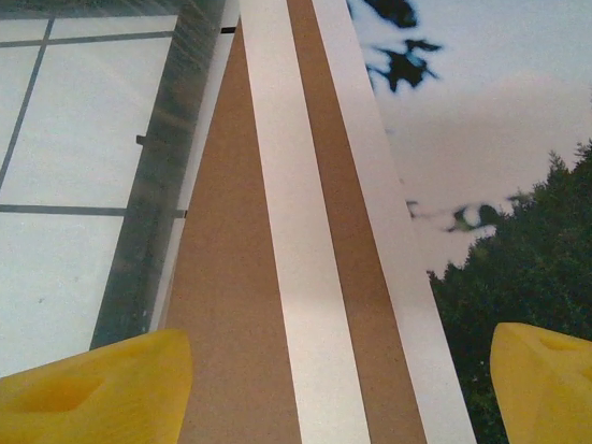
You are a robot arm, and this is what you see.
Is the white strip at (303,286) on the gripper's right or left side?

left

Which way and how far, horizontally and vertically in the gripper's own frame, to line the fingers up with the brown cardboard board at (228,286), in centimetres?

left: 4.5 centimetres, then down: 4.3 centimetres

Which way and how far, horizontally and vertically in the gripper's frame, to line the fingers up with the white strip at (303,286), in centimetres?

left: 1.3 centimetres, then down: 3.9 centimetres

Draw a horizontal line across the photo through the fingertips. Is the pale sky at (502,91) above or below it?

above

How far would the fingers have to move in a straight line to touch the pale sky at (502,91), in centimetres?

13.8 centimetres

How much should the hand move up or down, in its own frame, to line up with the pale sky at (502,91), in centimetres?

up: 3.0 centimetres

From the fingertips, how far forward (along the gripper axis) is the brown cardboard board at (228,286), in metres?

0.074 metres

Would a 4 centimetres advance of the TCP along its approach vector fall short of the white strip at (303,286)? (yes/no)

yes

